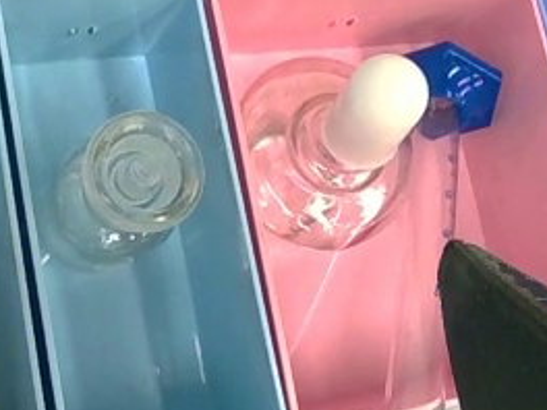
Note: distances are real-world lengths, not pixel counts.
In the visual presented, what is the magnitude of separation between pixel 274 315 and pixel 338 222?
0.052m

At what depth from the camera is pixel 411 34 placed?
0.387 m

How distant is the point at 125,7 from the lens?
0.295 meters

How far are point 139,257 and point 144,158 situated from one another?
0.093 m

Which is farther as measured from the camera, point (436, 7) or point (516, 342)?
point (436, 7)

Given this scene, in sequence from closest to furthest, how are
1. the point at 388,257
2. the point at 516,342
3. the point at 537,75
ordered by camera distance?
1. the point at 516,342
2. the point at 537,75
3. the point at 388,257

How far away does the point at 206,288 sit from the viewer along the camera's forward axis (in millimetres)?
320

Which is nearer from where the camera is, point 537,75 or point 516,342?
point 516,342

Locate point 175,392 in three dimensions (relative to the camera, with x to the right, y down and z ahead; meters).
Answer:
(-0.040, 0.075, 0.330)

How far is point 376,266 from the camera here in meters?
0.377

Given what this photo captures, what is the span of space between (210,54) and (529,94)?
15.3 cm

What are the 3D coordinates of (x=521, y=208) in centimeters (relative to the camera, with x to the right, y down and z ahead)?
(11.2, 0.1, 37.8)

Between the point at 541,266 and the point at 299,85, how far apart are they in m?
0.141

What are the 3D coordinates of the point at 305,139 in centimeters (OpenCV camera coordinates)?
(1.1, -2.4, 30.2)

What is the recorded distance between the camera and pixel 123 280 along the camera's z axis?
330 mm

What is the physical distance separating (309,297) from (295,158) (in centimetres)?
7.9

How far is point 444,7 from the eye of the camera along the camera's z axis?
36.1cm

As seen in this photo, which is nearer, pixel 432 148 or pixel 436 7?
pixel 436 7

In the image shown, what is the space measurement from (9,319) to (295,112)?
0.425 ft

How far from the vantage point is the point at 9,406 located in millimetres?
291

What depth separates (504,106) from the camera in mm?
375

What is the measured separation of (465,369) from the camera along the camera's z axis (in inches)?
5.45

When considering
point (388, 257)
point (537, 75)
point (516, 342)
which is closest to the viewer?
point (516, 342)
